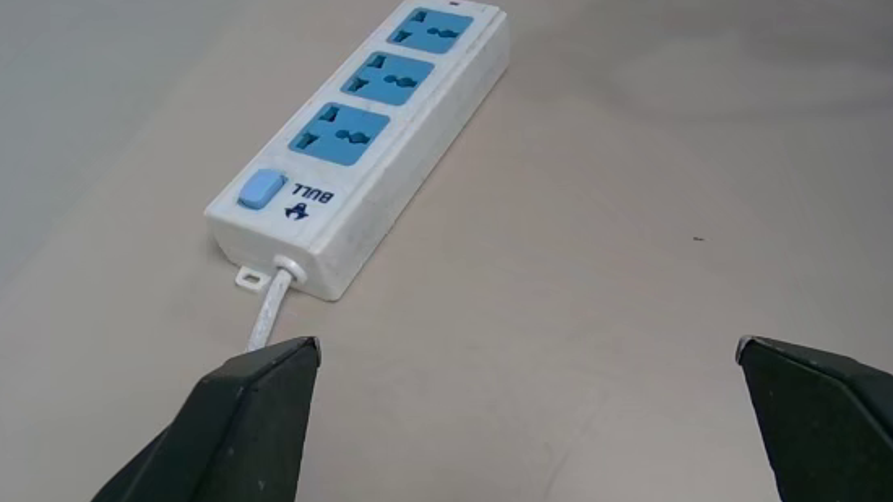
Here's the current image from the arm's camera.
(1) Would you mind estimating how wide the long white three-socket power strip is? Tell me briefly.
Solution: 6.2 cm or so.
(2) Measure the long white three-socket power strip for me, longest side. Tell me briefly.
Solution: My estimate is 18.0 cm.
